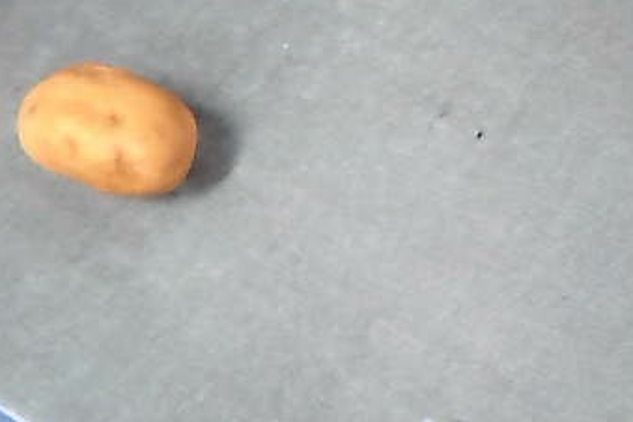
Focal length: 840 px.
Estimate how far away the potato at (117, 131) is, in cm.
41.1
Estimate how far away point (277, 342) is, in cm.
43.1
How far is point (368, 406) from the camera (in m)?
0.420
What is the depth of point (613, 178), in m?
0.456
